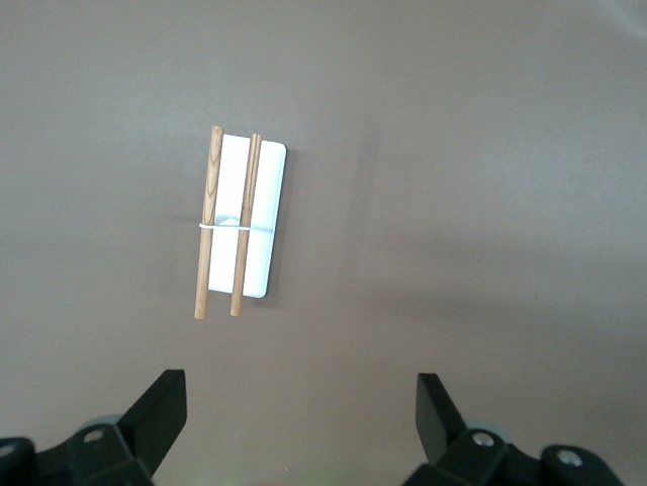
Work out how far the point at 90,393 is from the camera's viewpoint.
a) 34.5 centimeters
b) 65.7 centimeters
b
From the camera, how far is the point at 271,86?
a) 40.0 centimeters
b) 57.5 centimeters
b
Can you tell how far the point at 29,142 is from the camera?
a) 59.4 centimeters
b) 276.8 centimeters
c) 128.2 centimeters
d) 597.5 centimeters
a
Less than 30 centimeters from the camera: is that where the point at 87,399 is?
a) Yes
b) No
b
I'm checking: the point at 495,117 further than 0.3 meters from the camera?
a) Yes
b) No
a
